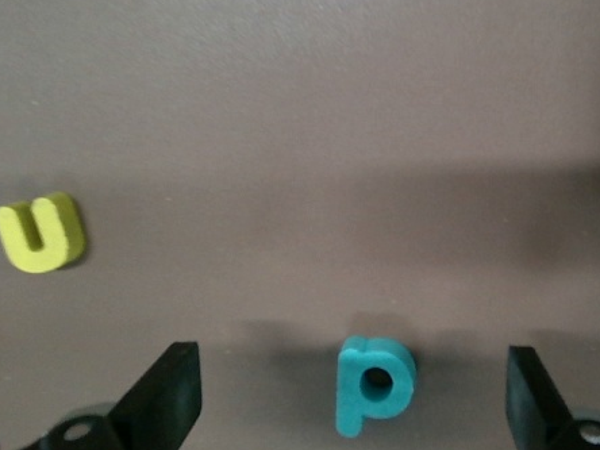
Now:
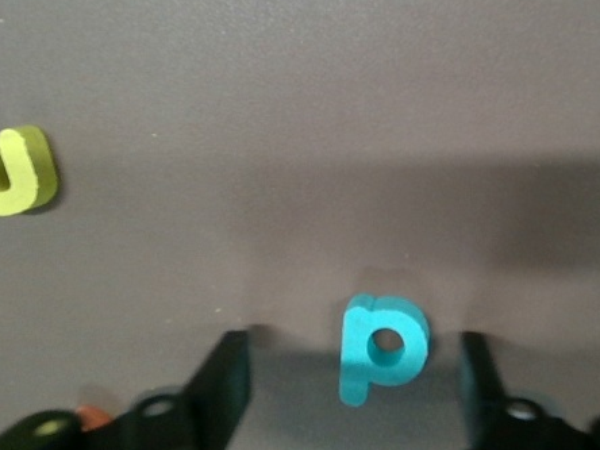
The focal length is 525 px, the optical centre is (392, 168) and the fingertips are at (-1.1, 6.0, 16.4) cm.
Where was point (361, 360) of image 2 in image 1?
[354, 396]
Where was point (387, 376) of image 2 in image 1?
[378, 410]
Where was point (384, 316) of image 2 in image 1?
[374, 357]
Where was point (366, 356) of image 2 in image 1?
[359, 393]
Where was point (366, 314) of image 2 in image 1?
[359, 355]
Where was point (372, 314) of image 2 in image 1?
[363, 355]
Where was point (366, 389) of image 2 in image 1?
[361, 422]
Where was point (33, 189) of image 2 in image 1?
[63, 249]
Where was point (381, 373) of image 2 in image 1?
[373, 407]
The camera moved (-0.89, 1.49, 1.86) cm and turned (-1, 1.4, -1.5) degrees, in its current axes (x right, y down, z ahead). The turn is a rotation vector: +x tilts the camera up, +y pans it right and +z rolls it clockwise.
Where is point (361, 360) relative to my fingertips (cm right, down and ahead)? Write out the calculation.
Same point in image 1: (354, 396)
Lens distortion: small
With the camera's turn undone = (354, 396) rotated by (1, -1.4, 1.5) degrees = (336, 384)
Parallax in x = 336 - 361 = -25 px
Pixels from centre = 336 - 392 = -56 px
Depth = (focal length · move right - pixels from centre · move ahead) / parallax = (525 · (-0.89) - (-56) · 1.86) / (-25) = (-467.25 - (-104.16)) / (-25) = -363.09 / (-25) = 14.5 cm
Right of the camera = (x - centre x) · depth / focal length = (361 - 392) · 14.5 / 525 = -0.9 cm
Down from the camera = (y - centre y) · depth / focal length = (360 - 168) · 14.5 / 525 = 5.3 cm
From the fingertips = (right, down, depth) - fingertips = (-0.9, 5.3, 14.5) - (-1.1, 6.0, 16.4) = (0.2, -0.7, -1.9) cm
Between the fingers? yes
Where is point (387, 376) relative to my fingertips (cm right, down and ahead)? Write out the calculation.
Same point in image 1: (378, 410)
Lens distortion: small
With the camera's turn undone = (378, 410) rotated by (1, -1.4, 1.5) degrees = (359, 399)
Parallax in x = 359 - 387 = -28 px
Pixels from centre = 359 - 392 = -33 px
Depth = (focal length · move right - pixels from centre · move ahead) / parallax = (525 · (-0.89) - (-33) · 1.86) / (-28) = (-467.25 - (-61.38)) / (-28) = -405.87 / (-28) = 14.5 cm
Right of the camera = (x - centre x) · depth / focal length = (387 - 392) · 14.5 / 525 = -0.1 cm
Down from the camera = (y - centre y) · depth / focal length = (376 - 168) · 14.5 / 525 = 5.7 cm
From the fingertips = (right, down, depth) - fingertips = (-0.1, 5.7, 14.5) - (-1.1, 6.0, 16.4) = (1.0, -0.3, -1.9) cm
Between the fingers? yes
